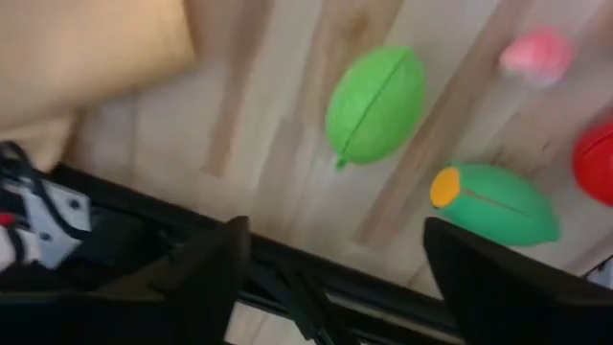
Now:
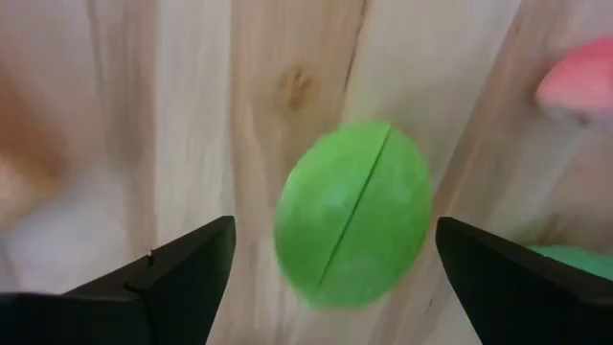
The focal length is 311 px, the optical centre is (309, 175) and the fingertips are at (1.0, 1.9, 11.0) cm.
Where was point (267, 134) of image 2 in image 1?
[333, 50]
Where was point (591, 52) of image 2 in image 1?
[531, 36]
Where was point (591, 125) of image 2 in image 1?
[524, 79]
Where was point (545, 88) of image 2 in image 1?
[504, 54]
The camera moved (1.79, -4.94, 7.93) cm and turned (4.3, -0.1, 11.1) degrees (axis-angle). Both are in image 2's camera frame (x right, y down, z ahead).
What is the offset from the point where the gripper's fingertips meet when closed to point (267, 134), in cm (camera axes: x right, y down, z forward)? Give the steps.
In image 1: (333, 50)
Lens distortion: small
With the camera's turn undone = (333, 50) rotated by (-4.3, 0.1, -11.1) degrees = (311, 74)
Parallax in y = 74 − 134 = -60 px
Pixels from centre = 74 − 175 = -101 px
Depth = (focal length × move down − pixels from centre × move ahead) / parallax = (311 × (-4.94) − (-101) × 7.93) / (-60) = (-1536.34 − (-800.93)) / (-60) = -735.41 / (-60) = 12.3 cm
Right of the camera = (x − centre x) × depth / focal length = (267 − 309) × 12.3 / 311 = -1.7 cm
Down from the camera = (y − centre y) × depth / focal length = (134 − 175) × 12.3 / 311 = -1.6 cm
From the fingertips = (right, down, depth) − fingertips = (-1.7, -1.6, 12.3) − (1.0, 1.9, 11.0) = (-2.7, -3.5, 1.3) cm
Between the fingers? no
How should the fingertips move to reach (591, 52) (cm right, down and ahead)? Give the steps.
In image 1: (531, 36)
Lens distortion: small
With the camera's turn undone = (531, 36) rotated by (-4.3, 0.1, -11.1) degrees = (496, 25)
Parallax in x = 496 − 591 = -95 px
Pixels from centre = 496 − 309 = 187 px
Depth = (focal length × move right − pixels from centre × move ahead) / parallax = (311 × 1.79 − 187 × 7.93) / (-95) = (556.69 − 1482.91) / (-95) = -926.22 / (-95) = 9.7 cm
Right of the camera = (x − centre x) × depth / focal length = (591 − 309) × 9.7 / 311 = 8.8 cm
Down from the camera = (y − centre y) × depth / focal length = (52 − 175) × 9.7 / 311 = -3.8 cm
From the fingertips = (right, down, depth) − fingertips = (8.8, -3.8, 9.7) − (1.0, 1.9, 11.0) = (7.8, -5.7, -1.3) cm
Between the fingers? no
